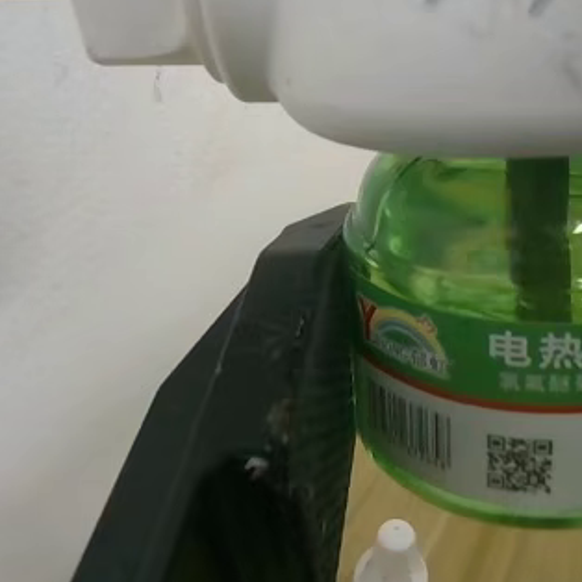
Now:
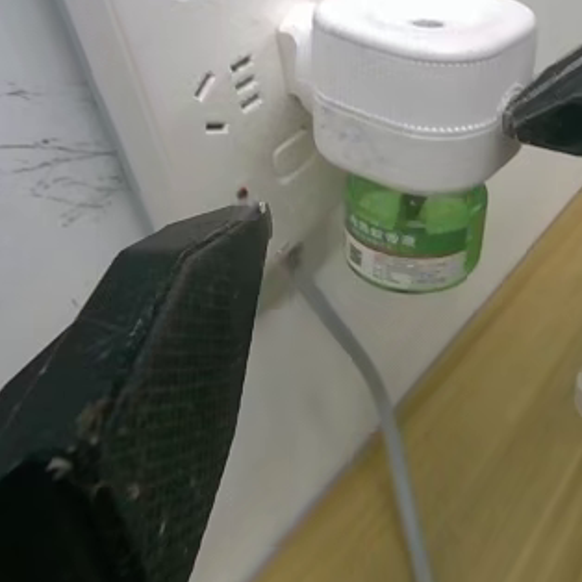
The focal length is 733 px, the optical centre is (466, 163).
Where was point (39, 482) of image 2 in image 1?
on the gripper
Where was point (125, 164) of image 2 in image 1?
out of view
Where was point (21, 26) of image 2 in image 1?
out of view
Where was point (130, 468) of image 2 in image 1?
on the gripper
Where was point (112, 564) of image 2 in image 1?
on the gripper
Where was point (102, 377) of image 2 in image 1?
on the gripper
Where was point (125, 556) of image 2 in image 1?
on the gripper
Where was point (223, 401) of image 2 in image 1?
on the gripper
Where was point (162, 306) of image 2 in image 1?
on the gripper
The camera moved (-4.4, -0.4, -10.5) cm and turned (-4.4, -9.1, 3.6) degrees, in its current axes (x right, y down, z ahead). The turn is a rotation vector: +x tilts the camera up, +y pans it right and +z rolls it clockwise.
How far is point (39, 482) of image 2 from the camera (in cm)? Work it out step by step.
Same point in image 1: it moves with the camera, so can't triangulate
Depth ≈ 5.6 cm
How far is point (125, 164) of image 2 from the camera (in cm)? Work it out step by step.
Same point in image 1: out of view, so can't triangulate
Depth ≈ 20.5 cm
